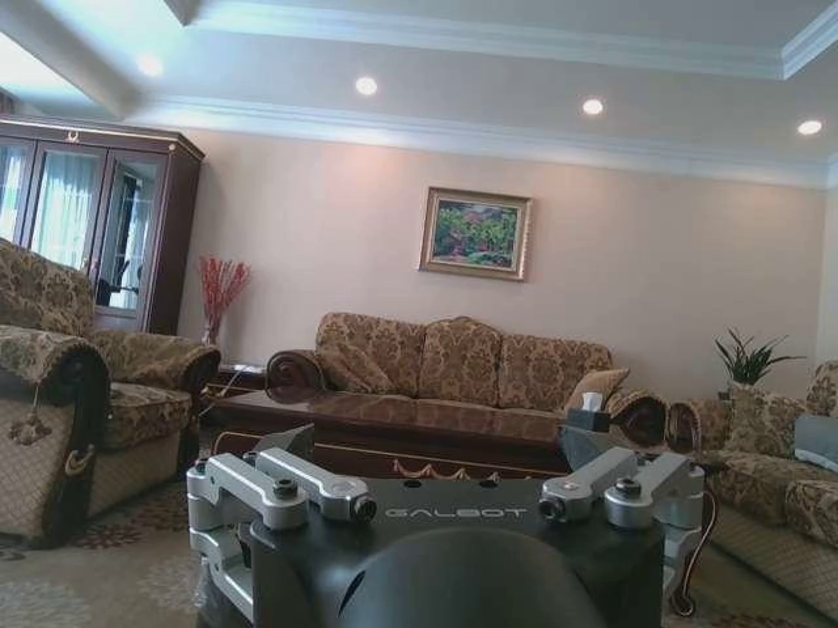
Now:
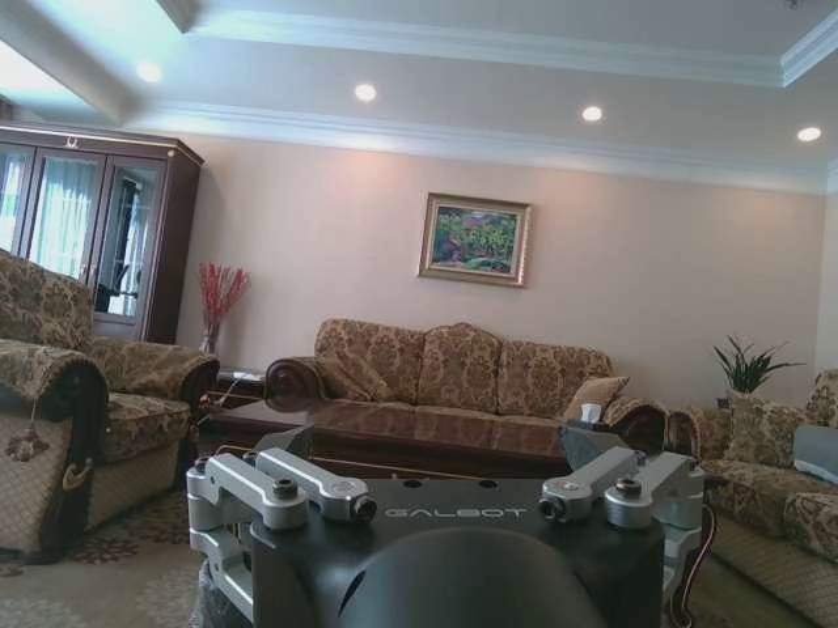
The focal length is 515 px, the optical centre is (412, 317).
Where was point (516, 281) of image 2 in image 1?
[517, 276]
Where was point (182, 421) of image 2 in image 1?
[184, 411]
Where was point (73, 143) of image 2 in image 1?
[74, 137]
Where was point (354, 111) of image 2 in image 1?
[355, 106]
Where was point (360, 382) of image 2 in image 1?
[361, 375]
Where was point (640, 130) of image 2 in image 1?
[641, 123]
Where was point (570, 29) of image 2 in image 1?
[571, 21]
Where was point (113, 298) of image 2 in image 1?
[114, 294]
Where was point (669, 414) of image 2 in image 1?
[670, 405]
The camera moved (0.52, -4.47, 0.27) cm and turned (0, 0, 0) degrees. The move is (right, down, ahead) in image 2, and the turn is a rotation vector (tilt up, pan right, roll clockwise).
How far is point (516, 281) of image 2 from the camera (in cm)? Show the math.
Match in image 1: (517, 276)
Lens distortion: small
With the camera's turn undone = (517, 276) rotated by (0, 0, 0) degrees = (517, 276)
Disparity in y = 276 − 281 = -5 px, too small to triangulate
Depth ≈ 381.3 cm
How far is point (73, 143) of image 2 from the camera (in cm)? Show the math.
Match in image 1: (74, 137)
Lens distortion: small
With the camera's turn undone = (74, 137) rotated by (0, 0, 0) degrees = (74, 137)
Disparity in y = 137 − 143 = -6 px, too small to triangulate
Depth ≈ 357.6 cm
